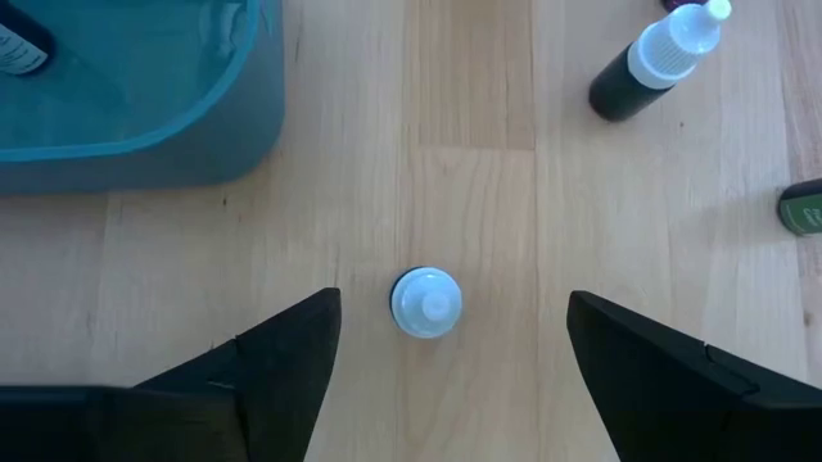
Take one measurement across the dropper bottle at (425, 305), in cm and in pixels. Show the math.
Physical size ≈ 1.8 cm
Opposite edges: (425, 267), (425, 338)
Size in the image = 338 - 267 = 71 px
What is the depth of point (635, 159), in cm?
14.6
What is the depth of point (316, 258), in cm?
13.5
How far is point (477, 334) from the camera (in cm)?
13.5
